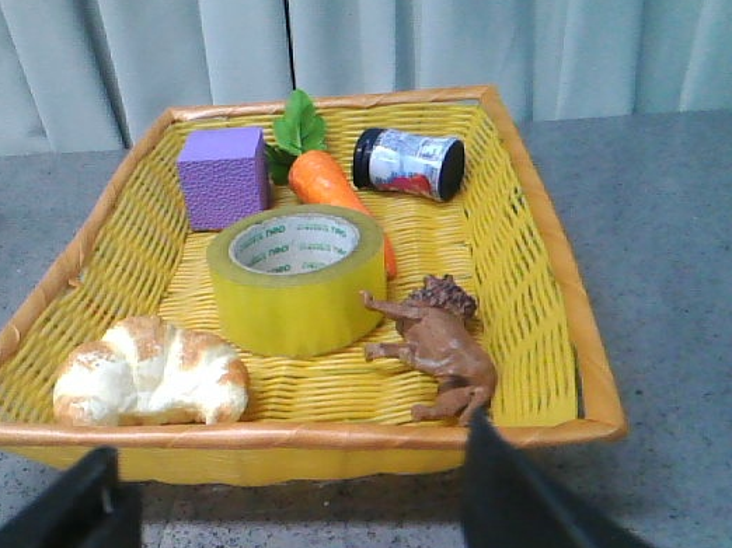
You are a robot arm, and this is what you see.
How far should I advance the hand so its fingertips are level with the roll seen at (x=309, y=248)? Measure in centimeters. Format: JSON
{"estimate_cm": 36.0}
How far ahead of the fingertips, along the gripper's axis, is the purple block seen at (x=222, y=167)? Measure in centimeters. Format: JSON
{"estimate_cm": 41.8}
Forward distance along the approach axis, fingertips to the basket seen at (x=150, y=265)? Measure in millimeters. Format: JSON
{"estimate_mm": 376}
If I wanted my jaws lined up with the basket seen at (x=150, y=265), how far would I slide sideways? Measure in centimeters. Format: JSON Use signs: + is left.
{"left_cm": 10.0}
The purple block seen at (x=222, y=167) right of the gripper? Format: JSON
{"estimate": false}
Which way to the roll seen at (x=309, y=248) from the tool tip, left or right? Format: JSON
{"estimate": "right"}
